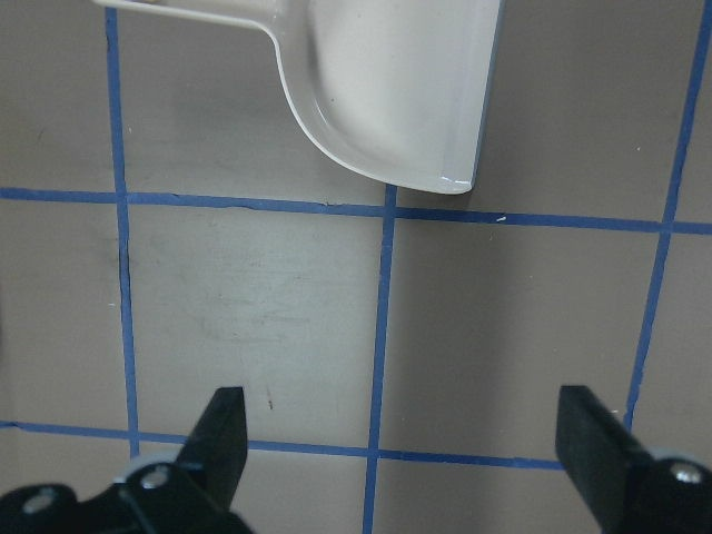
Query: How far off are the gripper fingertips from the dustpan located at (384, 77) (centimeters)? Reply in plain English.
Result: Distance from the fingertips to the dustpan located at (384, 77): 33.1 cm.
